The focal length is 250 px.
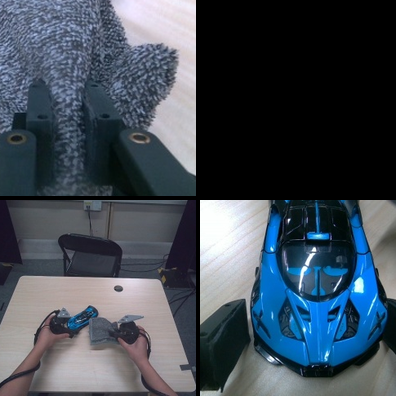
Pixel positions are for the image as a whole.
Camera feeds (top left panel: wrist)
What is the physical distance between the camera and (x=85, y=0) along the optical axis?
4.46 inches

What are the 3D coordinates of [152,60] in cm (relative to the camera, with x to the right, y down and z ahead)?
(2.0, -1.5, 10.2)

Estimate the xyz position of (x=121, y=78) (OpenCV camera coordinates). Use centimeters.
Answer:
(0.9, -0.8, 10.4)

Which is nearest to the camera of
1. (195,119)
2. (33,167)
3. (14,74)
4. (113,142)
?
(33,167)

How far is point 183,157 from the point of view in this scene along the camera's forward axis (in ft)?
0.51

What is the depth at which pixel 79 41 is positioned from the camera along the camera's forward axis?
0.10 meters

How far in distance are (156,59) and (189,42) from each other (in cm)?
10.4

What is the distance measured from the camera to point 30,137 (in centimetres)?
6.6

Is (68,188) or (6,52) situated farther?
(6,52)

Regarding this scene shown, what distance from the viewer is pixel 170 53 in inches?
4.06

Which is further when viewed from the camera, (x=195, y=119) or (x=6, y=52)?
(x=195, y=119)

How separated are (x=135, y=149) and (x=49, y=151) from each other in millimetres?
24

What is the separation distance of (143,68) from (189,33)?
0.11 metres

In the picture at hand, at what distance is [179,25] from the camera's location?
0.658 feet

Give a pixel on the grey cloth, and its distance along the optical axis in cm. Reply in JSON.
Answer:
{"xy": [39, 24], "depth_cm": 10.3}

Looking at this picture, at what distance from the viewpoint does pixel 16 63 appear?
0.338 feet

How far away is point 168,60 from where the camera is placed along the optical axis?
10.2 cm

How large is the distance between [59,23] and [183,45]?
117mm
